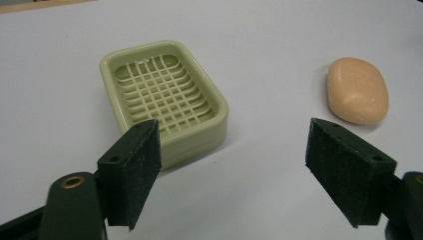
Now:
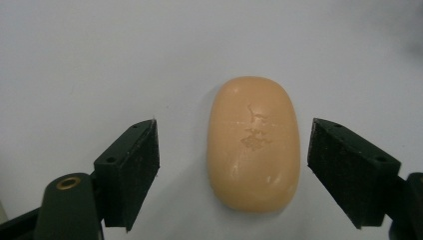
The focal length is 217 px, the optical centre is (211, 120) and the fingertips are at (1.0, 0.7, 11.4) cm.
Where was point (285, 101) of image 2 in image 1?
[378, 72]
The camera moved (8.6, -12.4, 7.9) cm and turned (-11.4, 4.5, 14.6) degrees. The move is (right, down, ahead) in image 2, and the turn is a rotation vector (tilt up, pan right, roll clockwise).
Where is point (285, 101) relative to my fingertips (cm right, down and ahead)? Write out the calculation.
Same point in image 1: (378, 72)
Lens distortion: small
With the camera's turn undone = (378, 72) rotated by (11.4, -4.5, -14.6) degrees = (342, -13)
Parallax in y = -13 - 101 = -114 px
Pixels from centre = -13 - 120 = -133 px
Depth = (focal length * move down - pixels from centre * move ahead) / parallax = (217 * (-12.4) - (-133) * 7.9) / (-114) = (-2690.8 - (-1050.7)) / (-114) = -1640.1 / (-114) = 14.4 cm
Right of the camera = (x - centre x) * depth / focal length = (285 - 211) * 14.4 / 217 = 4.9 cm
Down from the camera = (y - centre y) * depth / focal length = (101 - 120) * 14.4 / 217 = -1.3 cm
From the fingertips = (right, down, depth) - fingertips = (4.9, -1.3, 14.4) - (1.0, 0.7, 11.4) = (3.9, -2.0, 3.0) cm
Between the fingers? no
